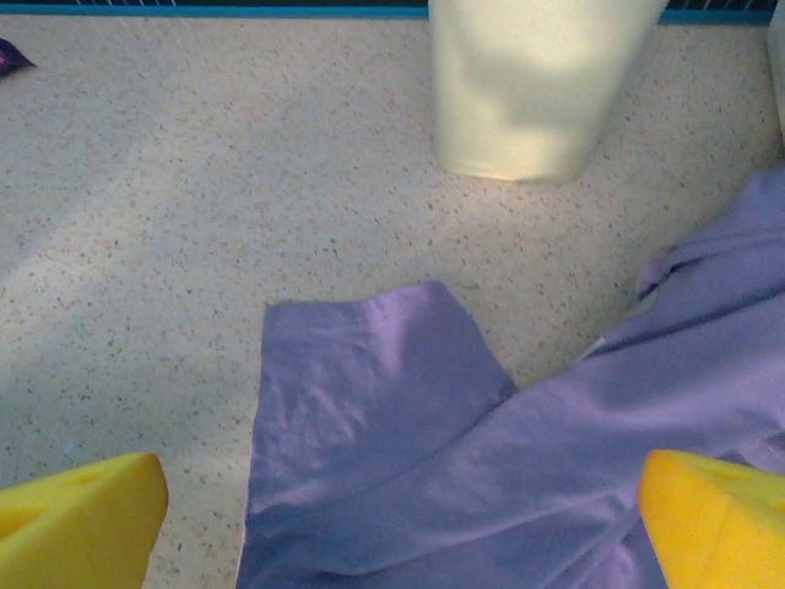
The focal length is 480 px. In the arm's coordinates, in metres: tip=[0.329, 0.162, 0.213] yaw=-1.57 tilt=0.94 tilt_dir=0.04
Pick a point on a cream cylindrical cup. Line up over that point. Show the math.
Cream cylindrical cup: pixel (528, 86)
Where the gripper would land: (420, 523)
Gap right in the image ≈ 0.071 m
Gap up in the image ≈ 0.229 m
Image right, in the arm's axes = (cos(yaw), sin(yaw)) = (cos(-1.57), sin(-1.57)) = (0.001, -1.000)
Image up, in the arm's axes = (-sin(yaw), cos(yaw)) = (1.000, 0.001)
Move = gap right × image right + gap up × image up = 0.071 × (0.001, -1.000) + 0.229 × (1.000, 0.001) = (0.229, -0.071) m
New position = tip + move = (0.329, 0.162) + (0.229, -0.071) = (0.558, 0.091) m
Length of the move = √(0.229² + (-0.071)²) = 0.240 m
Lined up before moving (within 0.02 m)? 0.240 ≥ 0.02, so no
